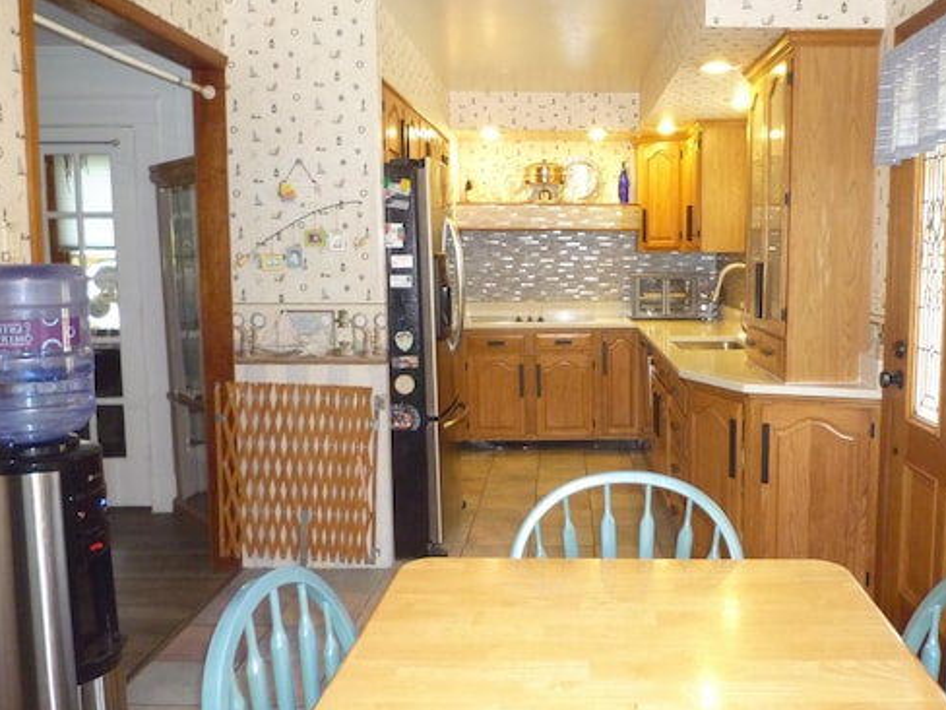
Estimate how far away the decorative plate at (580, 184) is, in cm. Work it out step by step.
Endpoints: (580, 160), (580, 202)
Physical size ≈ 30.6 cm
Size in pixels = 202 − 160 = 42 px
Focal length ≈ 870 px
Distance = focal length × physical size / size in pixels = 870 × 30.6 / 42 = 633.9 cm
